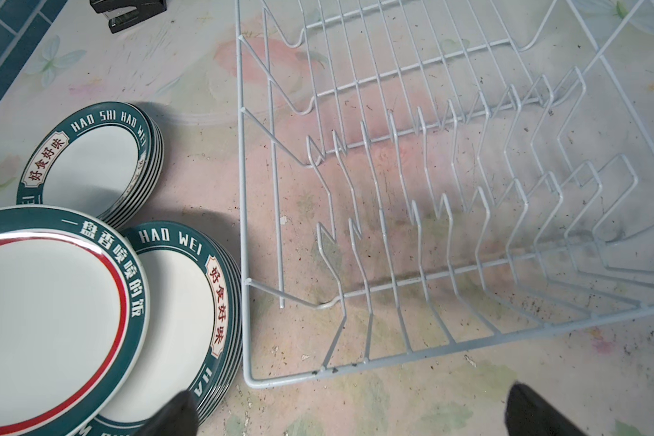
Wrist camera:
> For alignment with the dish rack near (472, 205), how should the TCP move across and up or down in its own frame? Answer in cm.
13.0 to the right / 4.2 down
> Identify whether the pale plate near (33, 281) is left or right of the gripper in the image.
left
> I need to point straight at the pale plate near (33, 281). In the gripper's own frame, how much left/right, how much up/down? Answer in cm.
27.1 to the left / 7.7 down
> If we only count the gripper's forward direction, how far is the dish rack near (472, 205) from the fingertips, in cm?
23.2
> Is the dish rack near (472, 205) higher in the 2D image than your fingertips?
yes
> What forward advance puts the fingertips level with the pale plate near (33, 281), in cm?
16.5
